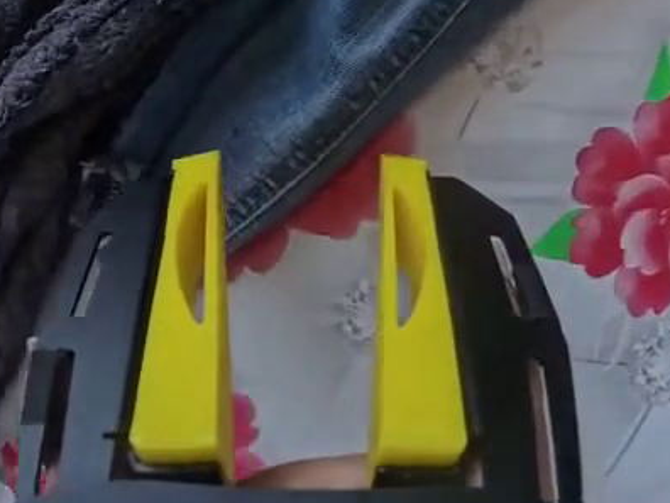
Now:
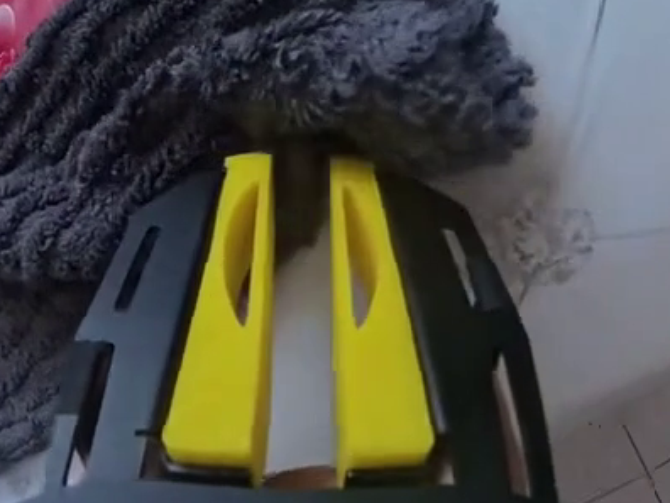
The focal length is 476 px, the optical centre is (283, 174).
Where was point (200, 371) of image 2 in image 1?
moved
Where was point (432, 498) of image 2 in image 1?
on the gripper
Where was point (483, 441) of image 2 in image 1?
on the gripper
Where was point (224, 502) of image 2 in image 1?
on the gripper
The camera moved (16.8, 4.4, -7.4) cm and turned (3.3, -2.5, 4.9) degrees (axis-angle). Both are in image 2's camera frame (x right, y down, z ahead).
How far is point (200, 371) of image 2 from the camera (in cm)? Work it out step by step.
In image 1: it moved, so can't triangulate
Depth ≈ 7.0 cm
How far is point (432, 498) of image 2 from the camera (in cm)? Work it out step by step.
In image 1: it moves with the camera, so can't triangulate
Depth ≈ 4.8 cm
